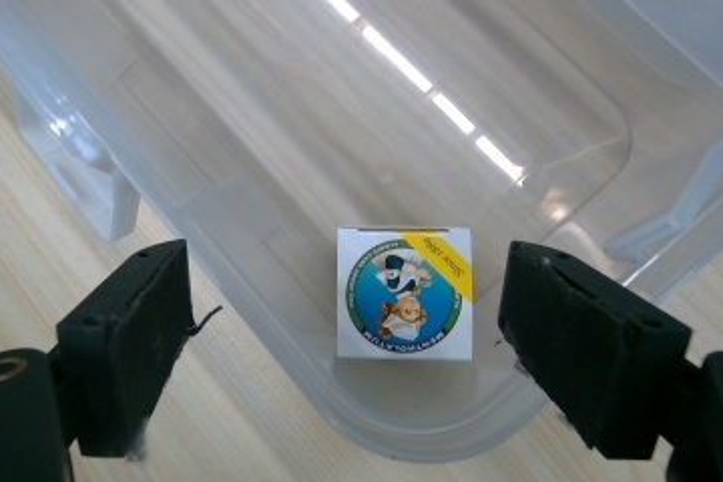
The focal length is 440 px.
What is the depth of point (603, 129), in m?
0.211
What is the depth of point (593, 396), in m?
0.070
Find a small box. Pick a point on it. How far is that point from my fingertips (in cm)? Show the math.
Where the fingertips would meet: pixel (343, 266), depth ≈ 11.2 cm
Small box: pixel (404, 266), depth ≈ 14.7 cm
Forward = object depth − fingertip depth = 14.7 − 11.2 = 3.5 cm
Right of the fingertips ≈ 2.3 cm
Down from the fingertips ≈ 0.2 cm
Distance = √(forward² + right² + down²) = √(3.5² + 2.3² + 0.2²) = 4.2 cm
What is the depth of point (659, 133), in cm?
20.8
